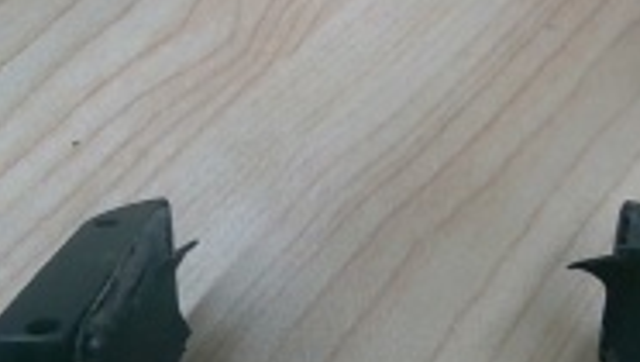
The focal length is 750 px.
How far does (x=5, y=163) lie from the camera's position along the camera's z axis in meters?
0.120

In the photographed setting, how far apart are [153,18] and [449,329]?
7.4cm

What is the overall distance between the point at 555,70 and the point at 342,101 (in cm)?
3.6

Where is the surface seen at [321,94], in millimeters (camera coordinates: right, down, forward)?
(0, -14, 126)

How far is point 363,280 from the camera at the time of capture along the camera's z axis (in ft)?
0.357

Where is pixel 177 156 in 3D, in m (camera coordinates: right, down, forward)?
(-0.023, -0.004, 0.120)

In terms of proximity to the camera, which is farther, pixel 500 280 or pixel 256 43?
pixel 256 43

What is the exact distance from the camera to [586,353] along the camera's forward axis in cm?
10.3

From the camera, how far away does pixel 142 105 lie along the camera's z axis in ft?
0.411

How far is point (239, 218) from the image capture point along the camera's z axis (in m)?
0.114

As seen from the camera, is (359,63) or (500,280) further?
(359,63)

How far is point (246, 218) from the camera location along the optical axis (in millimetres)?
114

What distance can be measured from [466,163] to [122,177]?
0.177 ft

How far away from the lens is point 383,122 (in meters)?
0.123

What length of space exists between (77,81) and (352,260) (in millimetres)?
56

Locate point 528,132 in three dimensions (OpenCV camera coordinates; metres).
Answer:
(0.034, -0.008, 0.121)

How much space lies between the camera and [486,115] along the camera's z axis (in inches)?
4.85

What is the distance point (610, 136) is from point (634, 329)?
1.71 inches

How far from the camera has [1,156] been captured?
0.397 feet

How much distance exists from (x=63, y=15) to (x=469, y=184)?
7.6 cm
